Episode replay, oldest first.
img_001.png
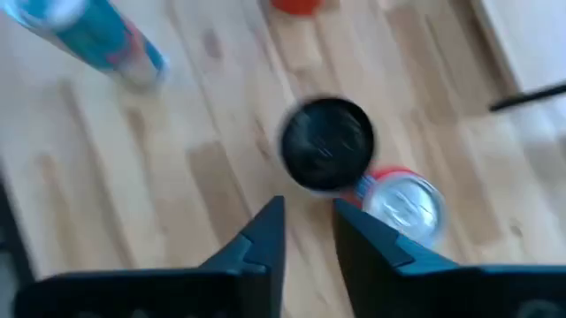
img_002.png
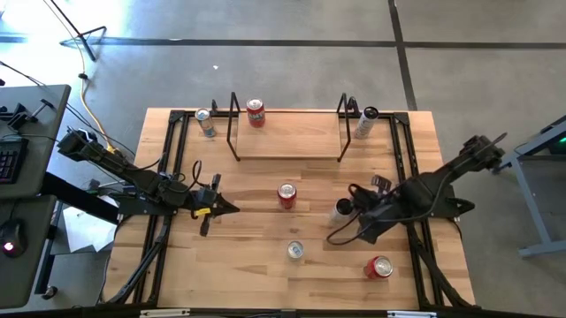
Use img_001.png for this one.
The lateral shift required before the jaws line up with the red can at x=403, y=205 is 2.6 in to the right.
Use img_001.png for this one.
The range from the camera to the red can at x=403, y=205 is 7.6 in.
